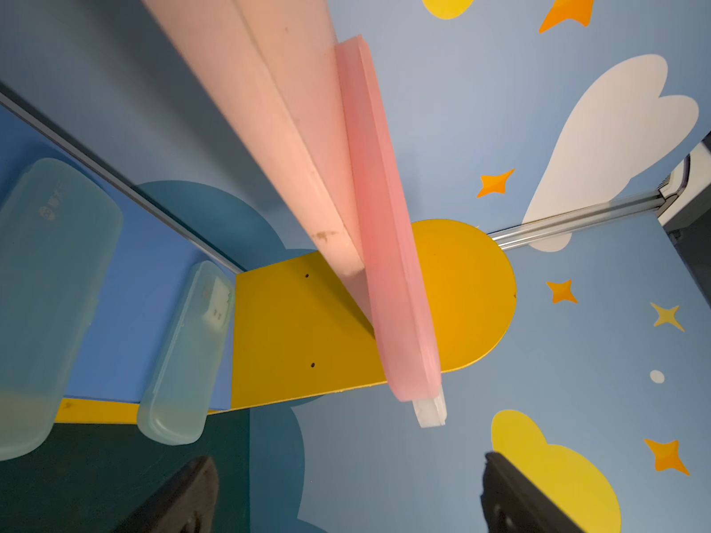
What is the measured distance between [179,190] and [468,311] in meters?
0.445

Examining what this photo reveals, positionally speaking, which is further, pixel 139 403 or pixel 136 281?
pixel 136 281

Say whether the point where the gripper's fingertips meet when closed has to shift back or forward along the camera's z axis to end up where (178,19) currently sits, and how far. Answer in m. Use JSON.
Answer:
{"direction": "back", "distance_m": 0.043}

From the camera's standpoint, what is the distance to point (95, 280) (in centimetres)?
25.2

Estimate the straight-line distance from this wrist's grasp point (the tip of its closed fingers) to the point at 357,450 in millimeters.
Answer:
624

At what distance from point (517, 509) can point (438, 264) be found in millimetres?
346

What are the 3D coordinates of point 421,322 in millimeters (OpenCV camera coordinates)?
(26, 21, 117)

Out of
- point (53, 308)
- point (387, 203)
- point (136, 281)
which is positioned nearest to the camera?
point (387, 203)

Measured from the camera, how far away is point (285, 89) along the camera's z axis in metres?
0.065

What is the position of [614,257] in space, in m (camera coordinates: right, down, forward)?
(0.541, -0.015, 0.637)

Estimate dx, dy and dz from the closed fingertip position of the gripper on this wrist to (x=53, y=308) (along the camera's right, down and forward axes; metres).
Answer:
(-0.226, -0.028, 0.127)

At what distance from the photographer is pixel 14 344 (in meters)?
0.192

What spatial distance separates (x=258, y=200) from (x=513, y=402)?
602 millimetres

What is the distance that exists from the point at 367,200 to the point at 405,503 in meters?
0.648

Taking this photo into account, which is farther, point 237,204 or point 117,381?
point 237,204

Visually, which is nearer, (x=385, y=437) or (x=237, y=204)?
(x=237, y=204)

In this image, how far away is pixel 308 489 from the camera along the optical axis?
0.624 meters

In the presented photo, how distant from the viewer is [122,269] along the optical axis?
0.298 meters

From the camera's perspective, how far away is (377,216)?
12.6 cm

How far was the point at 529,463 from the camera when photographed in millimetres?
541

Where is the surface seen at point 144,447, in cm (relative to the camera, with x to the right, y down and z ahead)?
(-30.9, 24.8, 41.3)

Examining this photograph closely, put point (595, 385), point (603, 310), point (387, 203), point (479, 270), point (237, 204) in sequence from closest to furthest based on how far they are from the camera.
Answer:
point (387, 203)
point (479, 270)
point (237, 204)
point (595, 385)
point (603, 310)

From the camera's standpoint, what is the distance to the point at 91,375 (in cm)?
24.7

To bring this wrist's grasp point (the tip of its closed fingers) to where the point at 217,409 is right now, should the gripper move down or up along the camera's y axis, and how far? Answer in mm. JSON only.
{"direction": "down", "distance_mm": 119}

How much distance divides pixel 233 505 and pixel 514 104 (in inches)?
31.09

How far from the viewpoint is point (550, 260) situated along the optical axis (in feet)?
2.195

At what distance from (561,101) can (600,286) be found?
39.2cm
